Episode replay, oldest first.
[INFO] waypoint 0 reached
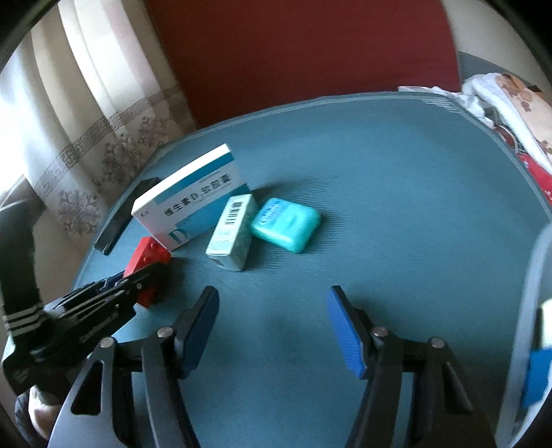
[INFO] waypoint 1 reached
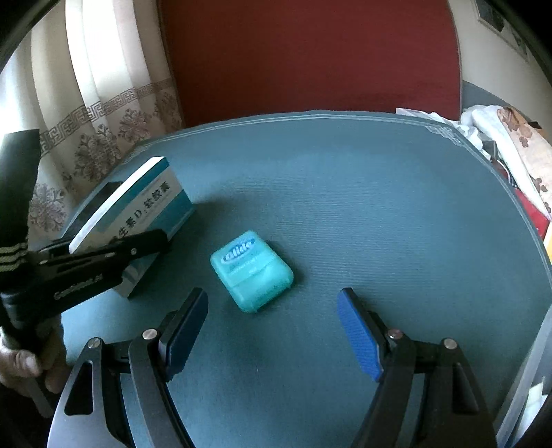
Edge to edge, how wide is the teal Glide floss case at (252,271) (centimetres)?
3.6
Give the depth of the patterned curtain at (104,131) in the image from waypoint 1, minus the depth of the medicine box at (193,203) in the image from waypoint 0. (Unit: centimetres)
19.2
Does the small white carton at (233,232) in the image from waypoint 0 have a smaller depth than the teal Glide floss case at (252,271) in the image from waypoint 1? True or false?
False
